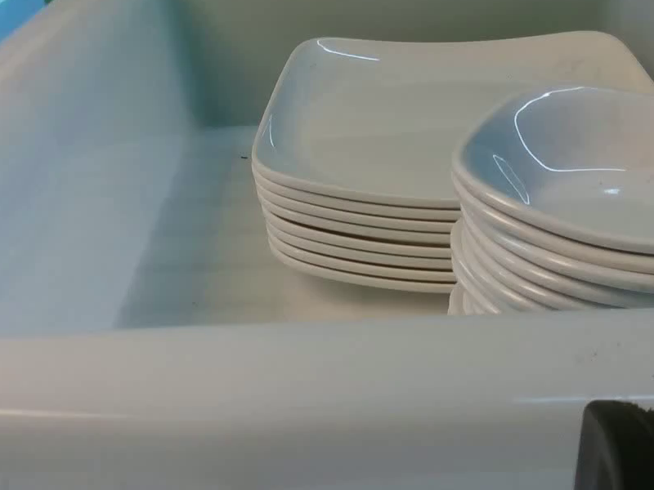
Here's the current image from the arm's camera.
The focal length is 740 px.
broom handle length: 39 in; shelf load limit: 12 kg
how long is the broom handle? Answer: the broom handle is 39 in long.
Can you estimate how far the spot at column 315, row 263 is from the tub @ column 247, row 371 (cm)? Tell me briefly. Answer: Straight line: 23.6 centimetres.
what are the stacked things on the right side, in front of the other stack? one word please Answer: bowls
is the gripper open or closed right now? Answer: i can't tell, since only a dark piece at the bottom right corner is in view.
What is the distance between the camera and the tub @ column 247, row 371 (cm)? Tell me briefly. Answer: Depth: 14.8 centimetres.
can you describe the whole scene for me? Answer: a stack of white, rounded-square plates sits inside a smooth white container, with a stack of white bowls next to it on the right. the container's rim runs across the front, and a bit of something black pokes in at the bottom right corner.
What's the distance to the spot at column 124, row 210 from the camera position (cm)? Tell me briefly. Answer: The depth is 43.3 centimetres.
